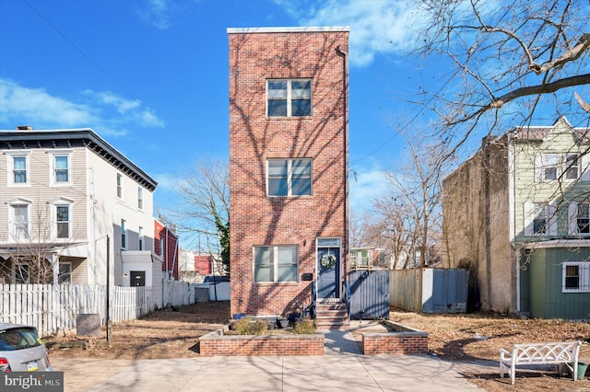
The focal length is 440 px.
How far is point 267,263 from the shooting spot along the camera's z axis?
16391 millimetres

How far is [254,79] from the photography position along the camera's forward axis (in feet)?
54.8

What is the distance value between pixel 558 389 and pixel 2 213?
23.5 meters

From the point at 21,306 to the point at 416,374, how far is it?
1095 centimetres

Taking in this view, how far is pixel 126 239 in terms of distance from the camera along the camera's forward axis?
25.6 m

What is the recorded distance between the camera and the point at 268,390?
7.93 meters

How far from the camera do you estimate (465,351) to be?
1146cm

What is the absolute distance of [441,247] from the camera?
3328cm

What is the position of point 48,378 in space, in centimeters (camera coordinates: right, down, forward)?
(-395, 293, 699)

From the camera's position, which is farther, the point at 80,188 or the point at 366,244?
the point at 366,244

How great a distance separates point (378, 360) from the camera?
10.4 meters

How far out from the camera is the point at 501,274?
67.3ft

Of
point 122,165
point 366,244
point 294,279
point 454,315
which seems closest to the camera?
point 294,279

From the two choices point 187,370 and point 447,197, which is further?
point 447,197

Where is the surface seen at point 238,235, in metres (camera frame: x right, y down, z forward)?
(-2.13, 1.47, 16.39)

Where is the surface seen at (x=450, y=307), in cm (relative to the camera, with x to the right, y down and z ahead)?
(765, 552, 2150)

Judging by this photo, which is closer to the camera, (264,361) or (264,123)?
(264,361)

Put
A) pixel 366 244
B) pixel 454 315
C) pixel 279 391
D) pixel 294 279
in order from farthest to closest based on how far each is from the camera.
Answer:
pixel 366 244
pixel 454 315
pixel 294 279
pixel 279 391

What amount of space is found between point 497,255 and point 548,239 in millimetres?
2554

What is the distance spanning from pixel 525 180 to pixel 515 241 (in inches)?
115

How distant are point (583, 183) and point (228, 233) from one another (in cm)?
2259

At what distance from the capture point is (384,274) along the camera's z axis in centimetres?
1686

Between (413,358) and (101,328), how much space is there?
1070 centimetres
